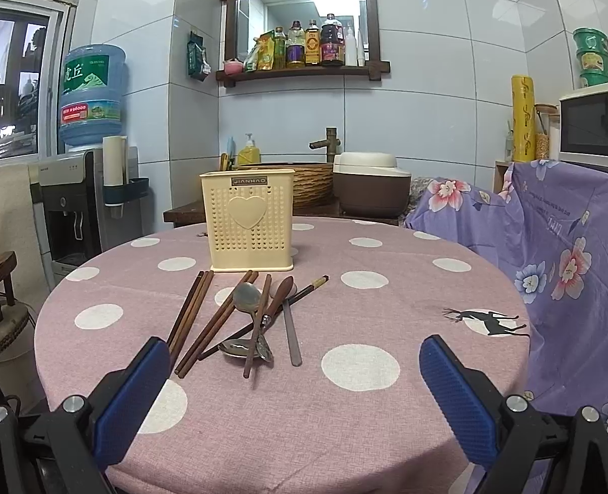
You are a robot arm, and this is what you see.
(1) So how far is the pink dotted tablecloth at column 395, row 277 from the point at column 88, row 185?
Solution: Around 37.6 inches.
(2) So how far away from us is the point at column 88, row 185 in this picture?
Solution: I'd estimate 32.5 inches.
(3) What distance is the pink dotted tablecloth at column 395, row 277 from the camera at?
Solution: The depth is 18.1 inches.
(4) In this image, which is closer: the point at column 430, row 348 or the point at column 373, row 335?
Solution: The point at column 430, row 348 is closer to the camera.
